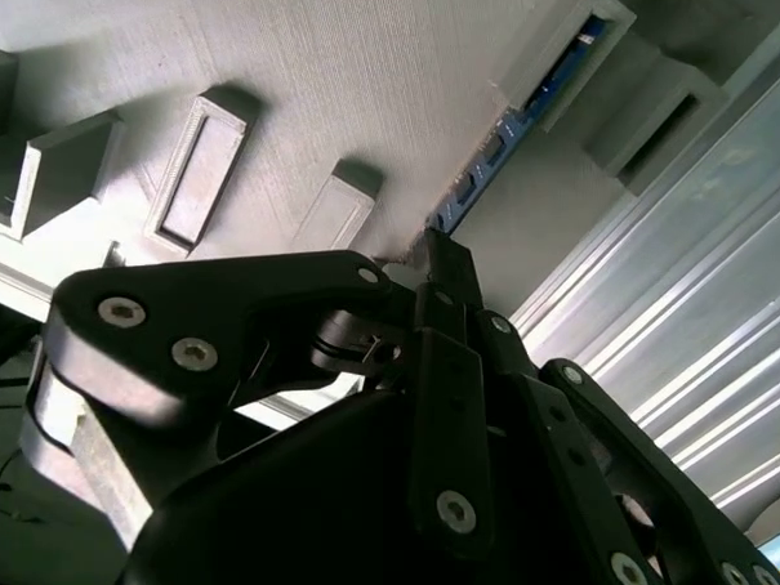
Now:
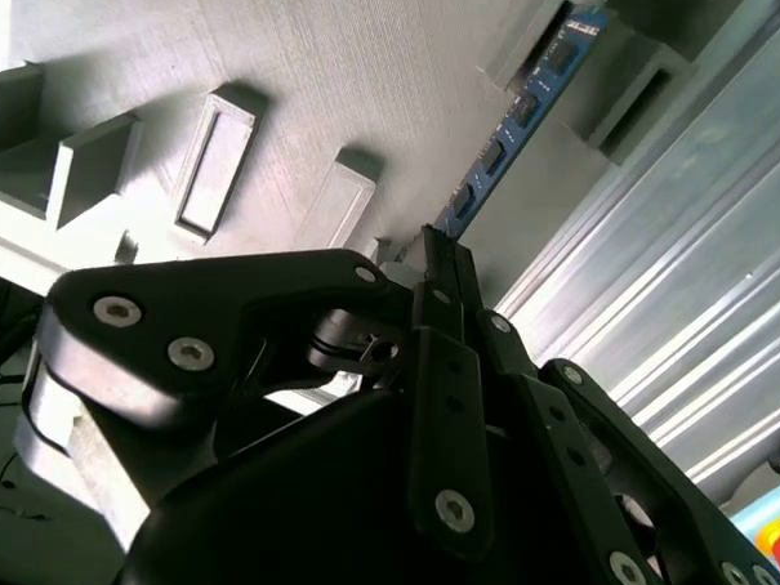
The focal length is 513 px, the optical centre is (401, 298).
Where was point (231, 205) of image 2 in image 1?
[217, 215]
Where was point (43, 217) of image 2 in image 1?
[7, 222]
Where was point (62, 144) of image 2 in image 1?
[29, 145]
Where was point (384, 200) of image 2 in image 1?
[382, 217]
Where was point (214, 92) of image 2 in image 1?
[203, 94]
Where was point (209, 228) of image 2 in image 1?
[193, 239]
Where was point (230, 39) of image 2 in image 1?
[222, 37]
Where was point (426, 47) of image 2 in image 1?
[435, 53]
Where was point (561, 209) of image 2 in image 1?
[573, 232]
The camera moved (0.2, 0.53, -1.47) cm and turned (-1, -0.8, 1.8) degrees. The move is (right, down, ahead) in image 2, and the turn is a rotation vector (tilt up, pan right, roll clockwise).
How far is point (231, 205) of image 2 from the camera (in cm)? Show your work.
Match in image 1: (217, 215)
Lens distortion: small
Corrected for the turn = (217, 215) rotated by (1, 0.8, -1.8) degrees = (222, 212)
Shift in x = 222 - 231 = -9 px, too small to triangulate
Estimated depth ≈ 20.4 cm
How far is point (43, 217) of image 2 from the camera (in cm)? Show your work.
Match in image 1: (7, 222)
Lens distortion: small
Corrected for the turn = (7, 222) rotated by (1, 0.8, -1.8) degrees = (15, 226)
Shift in x = 15 - 43 = -28 px
Pixels from centre = 15 - 401 = -386 px
Depth = (focal length * move right - pixels from centre * move ahead) / shift = (513 * 0.2 - (-386) * (-1.47)) / (-28) = (102.6 - 567.42) / (-28) = -464.82 / (-28) = 16.6 cm
